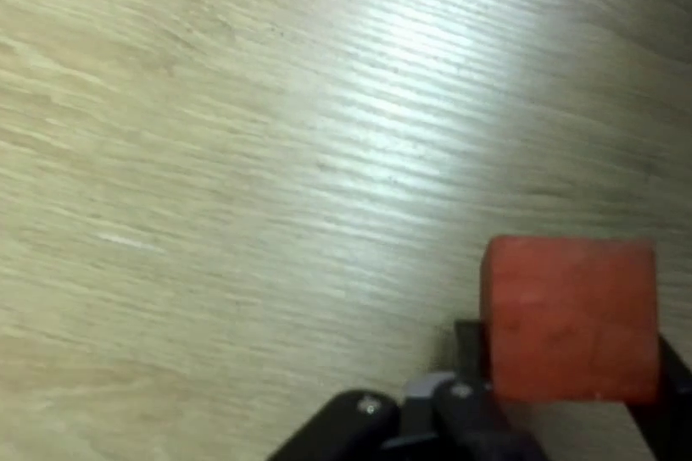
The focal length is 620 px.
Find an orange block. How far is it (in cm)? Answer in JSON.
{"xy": [571, 316], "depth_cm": 15.5}
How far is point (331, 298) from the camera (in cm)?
22.9
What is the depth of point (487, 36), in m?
0.24
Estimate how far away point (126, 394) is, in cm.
21.8
